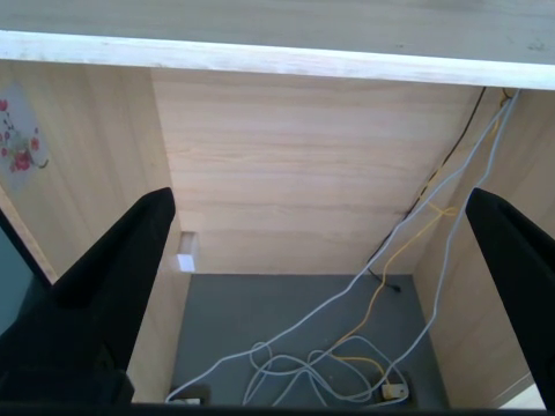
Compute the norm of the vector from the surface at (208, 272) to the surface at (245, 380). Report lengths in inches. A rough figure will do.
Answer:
I get 13 inches.
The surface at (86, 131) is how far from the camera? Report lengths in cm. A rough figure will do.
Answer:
Estimated at 50 centimetres.
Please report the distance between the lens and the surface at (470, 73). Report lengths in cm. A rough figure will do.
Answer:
Maybe 24 centimetres.
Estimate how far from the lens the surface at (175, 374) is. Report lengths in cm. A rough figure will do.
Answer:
102 centimetres.
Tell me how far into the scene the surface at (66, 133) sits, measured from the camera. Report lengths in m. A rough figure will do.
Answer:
That's 0.44 metres.
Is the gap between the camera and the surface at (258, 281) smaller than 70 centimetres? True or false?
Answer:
false
